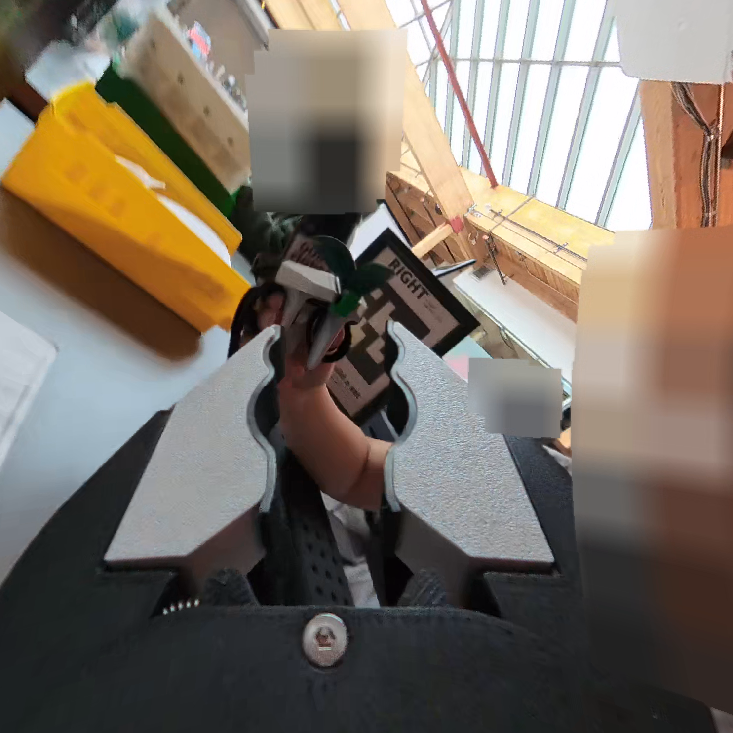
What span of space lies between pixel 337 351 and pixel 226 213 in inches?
23.96

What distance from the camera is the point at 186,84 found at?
0.645 m

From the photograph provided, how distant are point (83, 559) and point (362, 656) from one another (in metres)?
0.046

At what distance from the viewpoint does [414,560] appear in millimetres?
73

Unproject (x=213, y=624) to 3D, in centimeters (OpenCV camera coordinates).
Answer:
(-2.0, 3.3, 5.1)

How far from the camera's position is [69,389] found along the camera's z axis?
11.43 inches

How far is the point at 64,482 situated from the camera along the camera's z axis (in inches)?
9.49

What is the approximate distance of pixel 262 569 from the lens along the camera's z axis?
34.8 cm

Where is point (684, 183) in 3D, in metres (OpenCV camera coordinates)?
(2.140, -1.243, 2.854)

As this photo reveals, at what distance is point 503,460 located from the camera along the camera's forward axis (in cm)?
8.2

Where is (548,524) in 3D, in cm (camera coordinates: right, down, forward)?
(3.1, 2.7, 7.1)

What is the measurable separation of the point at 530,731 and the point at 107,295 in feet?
1.591

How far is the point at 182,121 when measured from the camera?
67.4 centimetres

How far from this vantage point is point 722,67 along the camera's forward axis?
1.748 meters

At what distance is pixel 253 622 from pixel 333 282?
185mm

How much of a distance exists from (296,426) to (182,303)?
0.231 m

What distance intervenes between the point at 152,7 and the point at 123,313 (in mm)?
528

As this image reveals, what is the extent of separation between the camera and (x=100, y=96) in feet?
2.051
